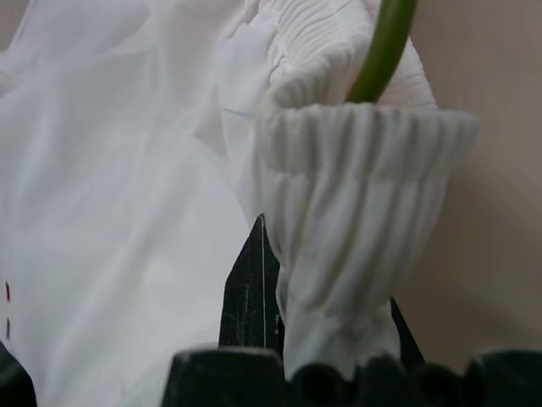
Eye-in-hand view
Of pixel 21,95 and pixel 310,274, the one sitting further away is pixel 21,95.
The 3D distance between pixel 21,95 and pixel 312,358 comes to 28.1 centimetres.
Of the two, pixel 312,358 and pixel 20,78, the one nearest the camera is pixel 312,358.
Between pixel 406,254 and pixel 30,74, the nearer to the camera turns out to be pixel 406,254.
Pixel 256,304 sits 7.5 centimetres from the camera.
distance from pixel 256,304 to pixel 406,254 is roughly 3.8 centimetres
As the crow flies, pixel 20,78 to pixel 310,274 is 28.3 centimetres.
